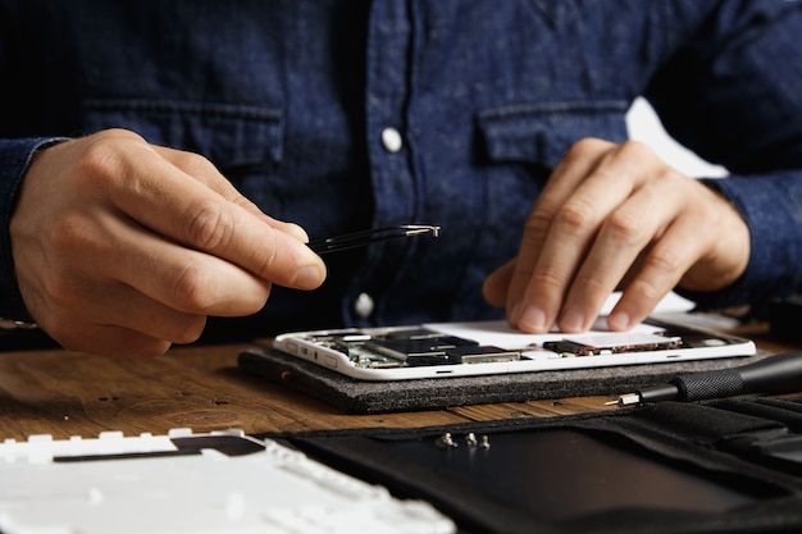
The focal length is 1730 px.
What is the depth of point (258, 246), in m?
0.643
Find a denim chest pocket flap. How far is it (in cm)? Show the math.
Position in the image: (195, 128)
Endpoints: (85, 110), (282, 141)
Size in pixels = √((282 − 85)² + (141 − 110)²) = 199 px
Real size ≈ 11.1 cm
Distance from the camera = focal length × real size / size in pixels = 1730 × 11.1 / 199 = 96.5 cm
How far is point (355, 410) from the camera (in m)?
0.647
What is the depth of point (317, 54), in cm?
96.2
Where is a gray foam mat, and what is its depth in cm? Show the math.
Position in the image: (461, 386)
Endpoints: (246, 370), (765, 355)
Size in pixels = √((765 − 246)² + (370 − 355)²) = 519 px
Real size ≈ 20.1 cm
Distance from the camera = focal length × real size / size in pixels = 1730 × 20.1 / 519 = 67.0 cm
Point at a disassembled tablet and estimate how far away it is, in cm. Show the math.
Position in the image: (497, 348)
Endpoints: (278, 348), (755, 348)
Size in pixels = 755 − 278 = 477 px
Real size ≈ 19.6 cm
Distance from the camera = focal length × real size / size in pixels = 1730 × 19.6 / 477 = 71.1 cm
